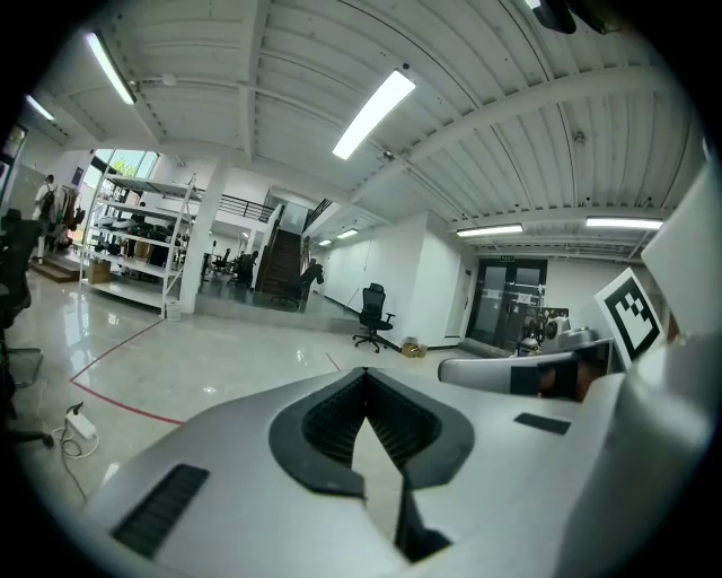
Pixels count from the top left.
Q: depth check: the spot at [416, 257] beyond the spot at [234, 366]? (Y/N)
A: Y
Q: depth check: the spot at [282, 147] beyond the spot at [424, 287]? (Y/N)
A: N
Q: depth from camera for the spot at [486, 207]
Measure in feet.
A: 7.6 feet
Q: How far off is the black office chair at [371, 316] from whoever took this picture (feet)?
A: 10.1 feet
Q: How far away does the spot at [485, 211] sit from the point where this was shot (feet)?
A: 8.1 feet
Q: Say the depth of the spot at [302, 329]. Measure in feet.
A: 9.9 feet
Q: How far is it from the spot at [486, 207] over to the black office chair at [371, 316] (feet)?
A: 9.2 feet
Q: Please determine how far apart the spot at [282, 147] and the spot at [485, 211] are. Measure in feet.
A: 11.5 feet
